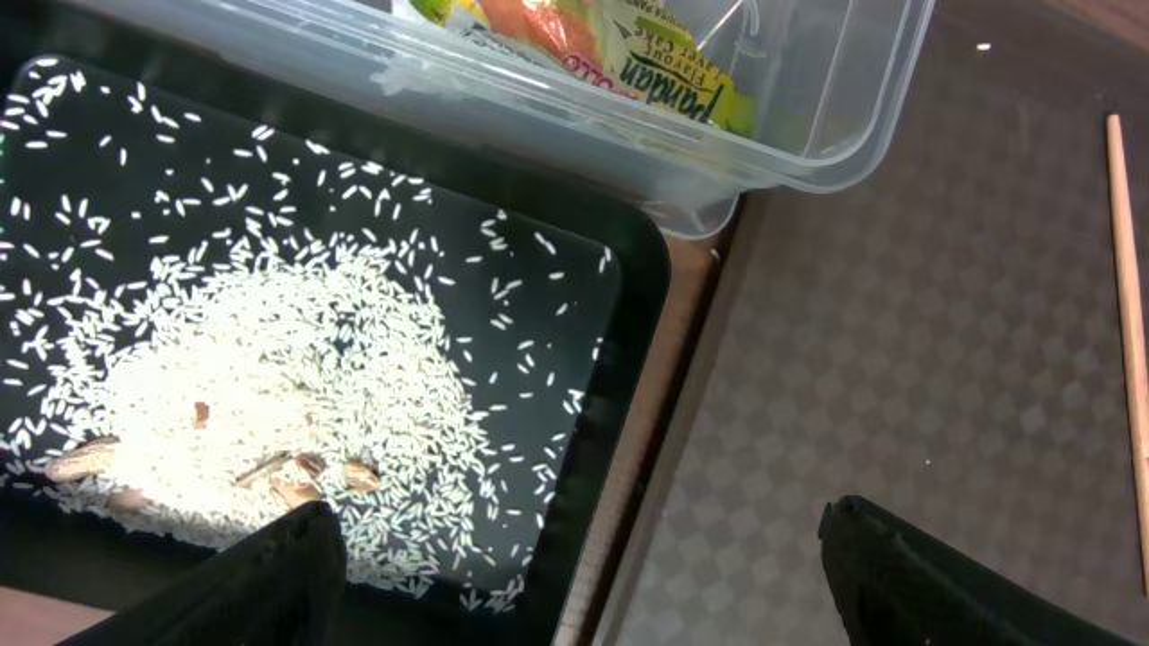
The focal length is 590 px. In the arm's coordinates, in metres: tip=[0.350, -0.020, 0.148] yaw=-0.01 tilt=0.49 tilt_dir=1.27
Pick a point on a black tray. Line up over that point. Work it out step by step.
Black tray: at (69, 557)
Where the gripper would land: (521, 408)
Gap right in the image ≈ -0.169 m
Gap up in the image ≈ -0.054 m
Image right, in the arm's axes = (cos(yaw), sin(yaw)) = (cos(-0.01), sin(-0.01)) = (1.000, -0.010)
Image up, in the arm's axes = (-sin(yaw), cos(yaw)) = (0.010, 1.000)
Move = gap right × image right + gap up × image up = -0.169 × (1.000, -0.010) + (-0.054) × (0.010, 1.000) = (-0.170, -0.052) m
New position = tip + move = (0.350, -0.020) + (-0.170, -0.052) = (0.180, -0.072) m
Distance to move = √((-0.170)² + (-0.052)²) = 0.178 m
Lined up before moving (within 0.02 m)? 0.178 ≥ 0.02, so no
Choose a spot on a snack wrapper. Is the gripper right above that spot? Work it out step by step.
Snack wrapper: at (616, 42)
Where the gripper would land: (521, 408)
Gap right in the image ≈ 0.033 m
Gap up in the image ≈ 0.143 m
Image right, in the arm's axes = (cos(yaw), sin(yaw)) = (cos(-0.01), sin(-0.01)) = (1.000, -0.010)
Image up, in the arm's axes = (-sin(yaw), cos(yaw)) = (0.010, 1.000)
Move = gap right × image right + gap up × image up = 0.033 × (1.000, -0.010) + 0.143 × (0.010, 1.000) = (0.034, 0.143) m
New position = tip + move = (0.350, -0.020) + (0.034, 0.143) = (0.384, 0.123) m
Distance to move = √(0.034² + 0.143²) = 0.147 m
Lined up (within 0.02 m)? 0.147 ≥ 0.02, so no
